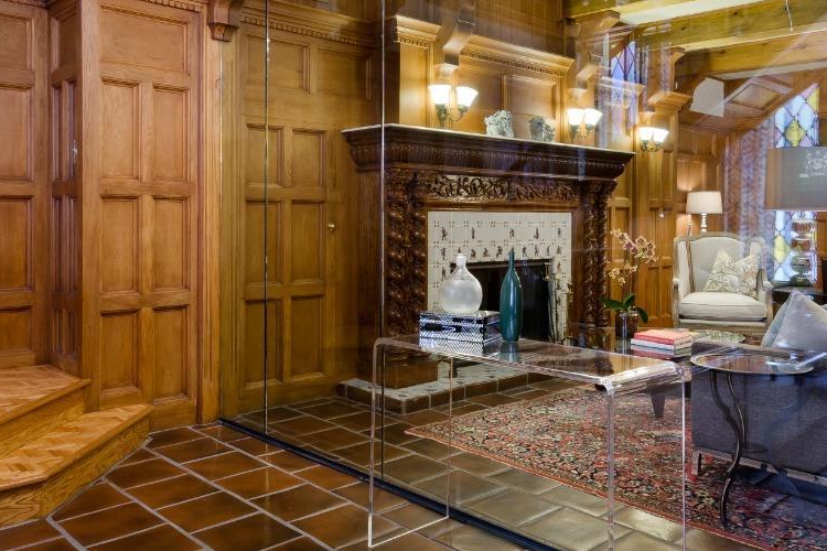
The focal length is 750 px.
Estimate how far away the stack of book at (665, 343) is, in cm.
253.9
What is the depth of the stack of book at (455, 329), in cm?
277.5
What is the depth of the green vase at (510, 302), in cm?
283.8
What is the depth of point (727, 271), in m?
2.574
